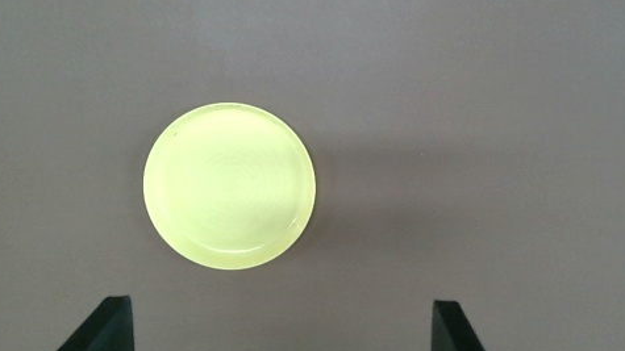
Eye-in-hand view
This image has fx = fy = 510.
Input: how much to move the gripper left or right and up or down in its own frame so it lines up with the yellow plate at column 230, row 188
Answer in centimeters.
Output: Go 8.5 centimeters to the left and 5.7 centimeters down.
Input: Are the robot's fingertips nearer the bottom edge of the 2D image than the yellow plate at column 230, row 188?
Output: Yes.
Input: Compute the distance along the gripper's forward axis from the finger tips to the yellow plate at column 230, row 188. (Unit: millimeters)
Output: About 398 millimeters.
